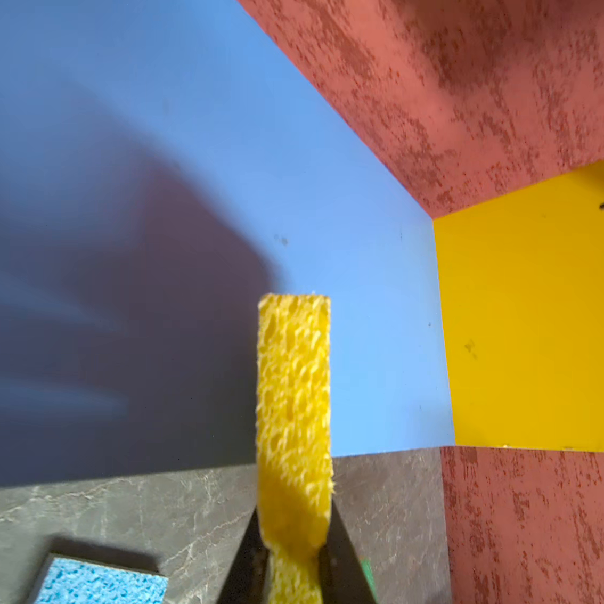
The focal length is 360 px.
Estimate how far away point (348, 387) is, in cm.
19.6
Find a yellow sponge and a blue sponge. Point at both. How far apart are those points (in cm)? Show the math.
Yellow sponge: at (294, 374), depth ≈ 7.3 cm
Blue sponge: at (91, 598), depth ≈ 20.3 cm
Gap across the image ≈ 18.1 cm
Depth gap = 20.3 - 7.3 = 13.0 cm
Total distance = √(gap across the image² + depth gap²) = √(18.1² + 13.0²) = 22.3 cm
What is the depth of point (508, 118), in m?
0.392
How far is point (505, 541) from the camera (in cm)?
61.1
